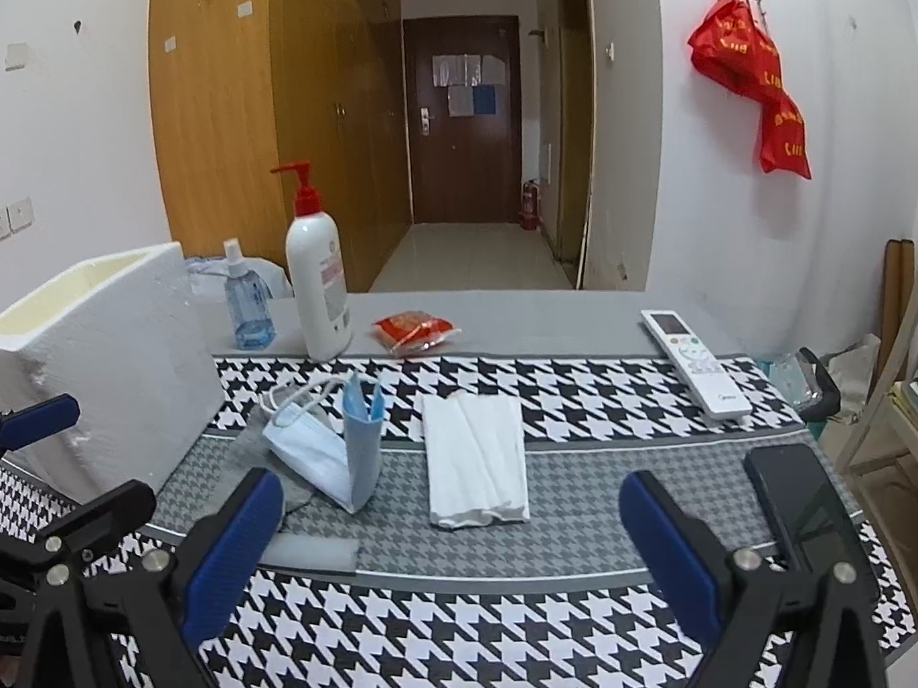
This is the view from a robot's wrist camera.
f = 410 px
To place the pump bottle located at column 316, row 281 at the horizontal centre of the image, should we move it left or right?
right

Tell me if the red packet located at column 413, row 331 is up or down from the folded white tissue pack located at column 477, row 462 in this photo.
up

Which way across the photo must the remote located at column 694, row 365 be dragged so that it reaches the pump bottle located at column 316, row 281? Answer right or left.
left

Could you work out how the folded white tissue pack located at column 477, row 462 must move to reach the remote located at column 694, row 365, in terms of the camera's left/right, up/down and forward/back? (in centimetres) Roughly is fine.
22 centimetres to the right, then 6 centimetres up, then 8 centimetres forward

